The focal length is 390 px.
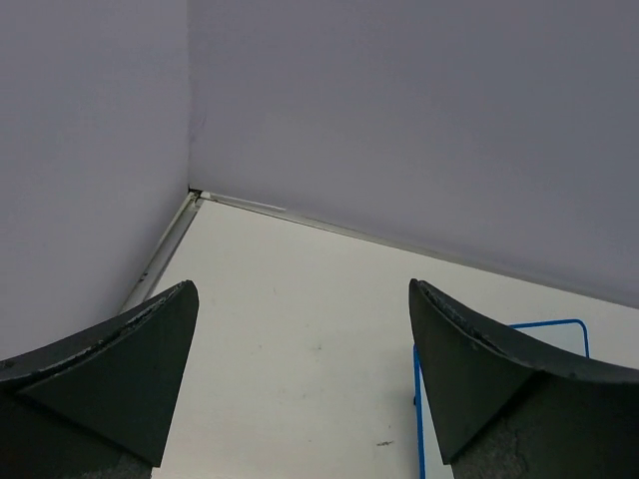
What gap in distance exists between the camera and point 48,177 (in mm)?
401

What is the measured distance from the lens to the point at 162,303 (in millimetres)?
116

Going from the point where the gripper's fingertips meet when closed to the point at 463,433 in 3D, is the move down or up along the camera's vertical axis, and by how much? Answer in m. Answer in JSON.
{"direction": "down", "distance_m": 0.028}

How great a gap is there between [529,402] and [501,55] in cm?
66.3

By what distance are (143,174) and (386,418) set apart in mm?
535

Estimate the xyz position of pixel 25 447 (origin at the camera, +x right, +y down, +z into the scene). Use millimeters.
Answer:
(-48, 33, 64)

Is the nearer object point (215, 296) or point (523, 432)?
point (523, 432)

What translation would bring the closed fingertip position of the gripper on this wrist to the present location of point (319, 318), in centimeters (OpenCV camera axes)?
(0.8, 11.1, 52.5)

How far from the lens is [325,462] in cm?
51.5

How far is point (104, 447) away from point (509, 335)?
3.69 inches

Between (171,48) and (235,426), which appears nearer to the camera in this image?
(235,426)

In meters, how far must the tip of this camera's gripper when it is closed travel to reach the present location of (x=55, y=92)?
0.38

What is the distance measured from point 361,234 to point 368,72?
34.6 cm

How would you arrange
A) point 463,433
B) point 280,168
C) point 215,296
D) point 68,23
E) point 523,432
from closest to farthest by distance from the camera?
1. point 523,432
2. point 463,433
3. point 68,23
4. point 215,296
5. point 280,168

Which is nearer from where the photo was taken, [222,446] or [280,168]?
[222,446]

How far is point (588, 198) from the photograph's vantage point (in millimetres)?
739

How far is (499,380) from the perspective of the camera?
0.07 m

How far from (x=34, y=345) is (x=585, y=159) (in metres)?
0.88

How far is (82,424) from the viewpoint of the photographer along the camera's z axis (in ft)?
0.25

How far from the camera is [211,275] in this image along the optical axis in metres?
0.69

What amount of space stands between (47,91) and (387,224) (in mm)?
659

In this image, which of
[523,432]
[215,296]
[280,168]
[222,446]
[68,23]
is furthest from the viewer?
[280,168]

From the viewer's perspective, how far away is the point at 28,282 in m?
0.41

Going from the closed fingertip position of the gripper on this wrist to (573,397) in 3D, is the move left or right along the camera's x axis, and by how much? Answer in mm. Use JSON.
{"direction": "right", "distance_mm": 39}

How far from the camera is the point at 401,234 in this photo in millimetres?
886

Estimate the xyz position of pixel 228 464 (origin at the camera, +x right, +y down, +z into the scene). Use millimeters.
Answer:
(-112, 277, 489)

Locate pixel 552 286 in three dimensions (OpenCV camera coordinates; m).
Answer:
(0.534, 0.097, 0.883)
